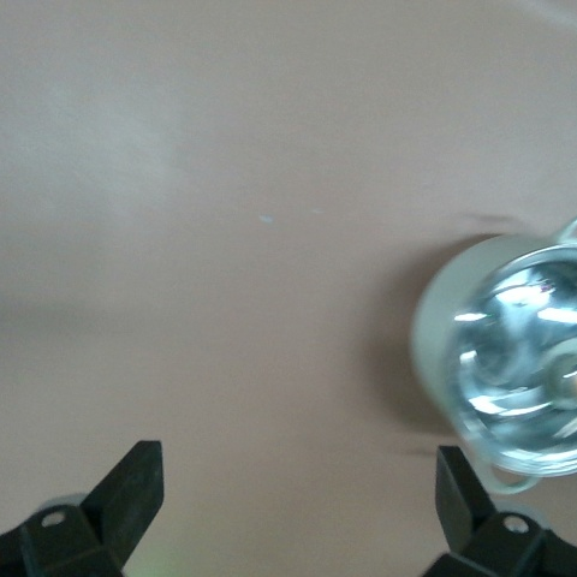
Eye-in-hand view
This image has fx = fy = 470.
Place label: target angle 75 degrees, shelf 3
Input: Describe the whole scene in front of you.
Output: A pale pot with a shiny, reflective top sits at the right edge of a plain, light beige-grey surface, partly cut off by the frame. Your two black gripper fingers reach in from the bottom corners. The rest of the surface is mostly empty, with soft reflections and a shadow beside the pot.
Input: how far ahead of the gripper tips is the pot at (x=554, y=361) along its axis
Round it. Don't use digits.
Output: Twenty-six centimetres
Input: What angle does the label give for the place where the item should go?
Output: 75 degrees
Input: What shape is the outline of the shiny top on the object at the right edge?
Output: It is round.
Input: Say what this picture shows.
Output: It shows your black gripper fingers over a plain, light surface with a pale, shiny-topped pot at the right.
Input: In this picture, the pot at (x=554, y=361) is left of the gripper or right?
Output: Right
